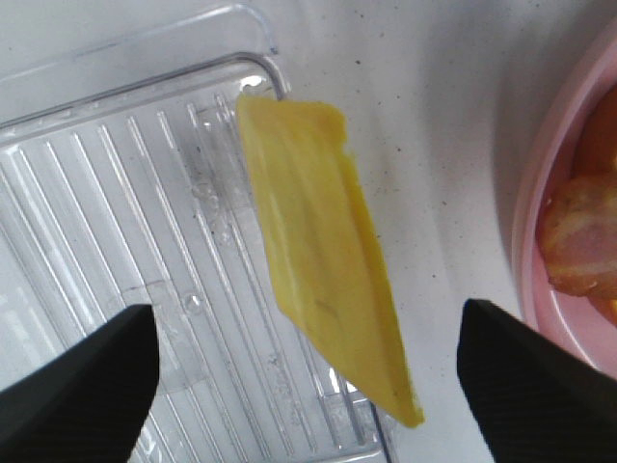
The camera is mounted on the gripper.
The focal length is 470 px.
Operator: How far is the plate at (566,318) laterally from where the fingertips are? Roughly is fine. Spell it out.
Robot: Right: ninety-three millimetres
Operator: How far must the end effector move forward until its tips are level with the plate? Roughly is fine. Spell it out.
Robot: Forty-four millimetres
